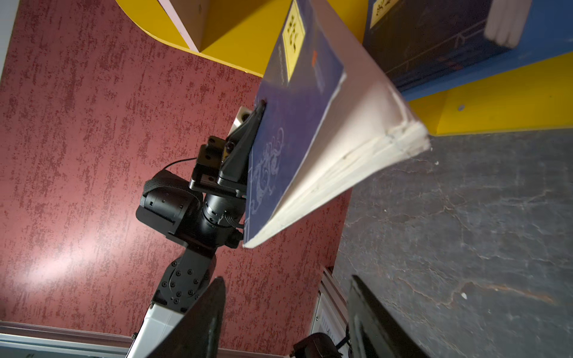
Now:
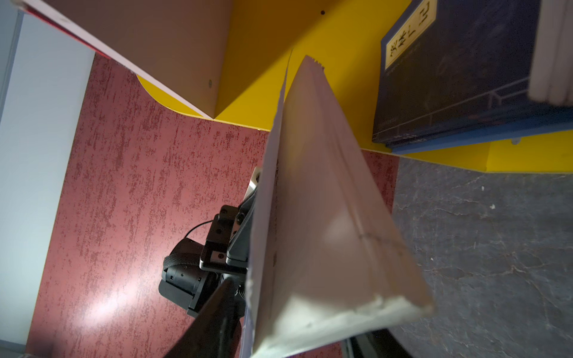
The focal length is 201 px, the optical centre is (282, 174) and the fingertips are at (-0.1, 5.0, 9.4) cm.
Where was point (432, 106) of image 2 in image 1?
[410, 54]
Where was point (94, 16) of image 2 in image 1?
out of view
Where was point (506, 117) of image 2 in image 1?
[464, 61]
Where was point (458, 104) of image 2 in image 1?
[432, 49]
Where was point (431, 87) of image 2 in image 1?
[411, 38]
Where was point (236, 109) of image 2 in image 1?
[224, 46]
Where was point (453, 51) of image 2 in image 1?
[433, 3]
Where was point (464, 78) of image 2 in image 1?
[439, 25]
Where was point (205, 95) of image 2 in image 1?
[195, 17]
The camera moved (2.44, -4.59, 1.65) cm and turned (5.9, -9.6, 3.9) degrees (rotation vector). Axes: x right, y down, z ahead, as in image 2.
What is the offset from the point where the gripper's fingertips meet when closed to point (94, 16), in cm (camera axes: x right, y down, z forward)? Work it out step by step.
In image 1: out of view, so can't triangulate
Depth ≈ 10.7 cm
Right of the camera ≈ -10.1 cm
Down from the camera ≈ -7.9 cm
Offset = (right, down, depth) - fingertips = (-10.1, -7.9, 10.7) - (-0.1, 5.0, 9.4) = (-10.0, -12.9, 1.3) cm
Between the fingers? no
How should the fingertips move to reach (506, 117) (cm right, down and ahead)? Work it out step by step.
In image 1: (464, 61)
Lens distortion: small
Without the rotation = (464, 61) rotated by (-5.9, 9.6, -3.9) degrees = (513, 55)
Parallax in y = 55 - 117 = -62 px
Pixels from centre = 55 - 174 = -119 px
Depth = (focal length × move down - pixels from centre × move ahead) / parallax = (201 × (-4.59) - (-119) × 1.65) / (-62) = (-922.59 - (-196.35)) / (-62) = -726.24 / (-62) = 11.7 cm
Right of the camera ≈ 13.1 cm
Down from the camera ≈ -3.1 cm
Offset = (right, down, depth) - fingertips = (13.1, -3.1, 11.7) - (-0.1, 5.0, 9.4) = (13.2, -8.1, 2.3) cm
Between the fingers? no
